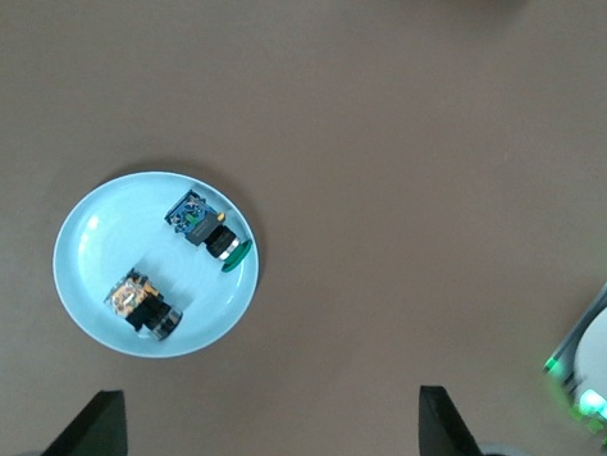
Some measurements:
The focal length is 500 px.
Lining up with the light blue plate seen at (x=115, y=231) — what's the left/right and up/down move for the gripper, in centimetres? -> Left 16.7 centimetres and up 1.7 centimetres
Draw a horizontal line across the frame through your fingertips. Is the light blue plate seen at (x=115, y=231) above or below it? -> Above
